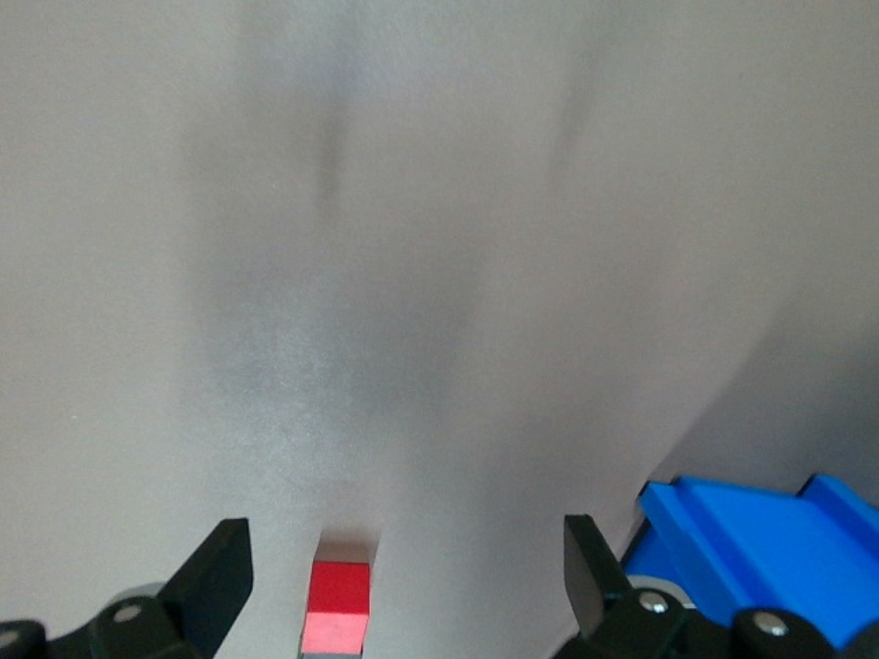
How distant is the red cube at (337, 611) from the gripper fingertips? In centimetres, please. about 16.9 cm
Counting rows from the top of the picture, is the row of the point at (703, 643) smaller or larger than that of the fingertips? larger
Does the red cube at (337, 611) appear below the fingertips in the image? yes
